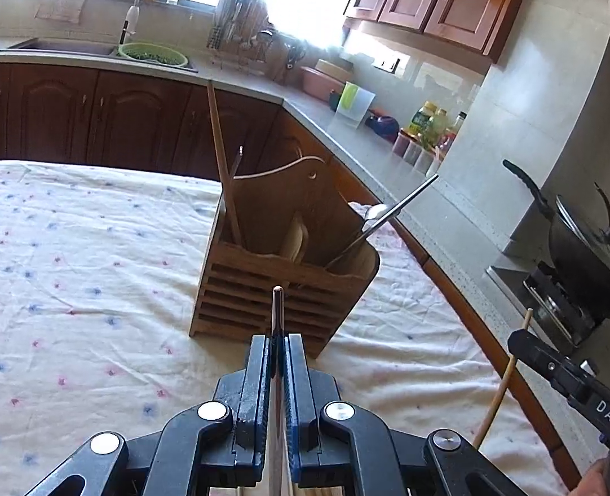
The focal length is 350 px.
### Work out whether the spot at (x=527, y=133) or the spot at (x=340, y=286) is the more distant one.
spot at (x=527, y=133)

### Is the spot at (x=23, y=366) farther from the camera than the spot at (x=341, y=347)? Write 1 for yes and 0 for no.
0

### From this vantage point, how far off is the spot at (x=438, y=308) (cm)?
55.7

